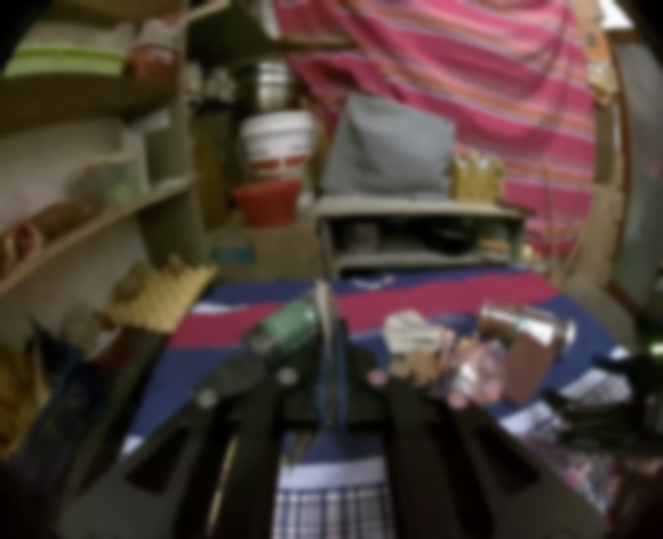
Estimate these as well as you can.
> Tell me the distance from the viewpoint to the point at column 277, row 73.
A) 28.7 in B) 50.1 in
A
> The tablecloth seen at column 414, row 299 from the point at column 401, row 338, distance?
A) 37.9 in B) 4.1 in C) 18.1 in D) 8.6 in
B
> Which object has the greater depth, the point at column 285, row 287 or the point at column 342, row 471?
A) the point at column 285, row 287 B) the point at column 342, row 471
A
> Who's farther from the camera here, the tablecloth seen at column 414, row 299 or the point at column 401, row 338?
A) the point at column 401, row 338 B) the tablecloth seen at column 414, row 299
B
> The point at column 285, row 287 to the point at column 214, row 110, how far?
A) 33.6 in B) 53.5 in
A
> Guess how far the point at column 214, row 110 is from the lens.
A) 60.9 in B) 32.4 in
B
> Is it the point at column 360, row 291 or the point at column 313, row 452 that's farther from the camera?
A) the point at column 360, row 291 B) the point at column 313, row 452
A
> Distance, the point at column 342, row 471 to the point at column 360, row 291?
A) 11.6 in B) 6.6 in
A
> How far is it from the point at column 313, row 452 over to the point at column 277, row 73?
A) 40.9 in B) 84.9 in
A
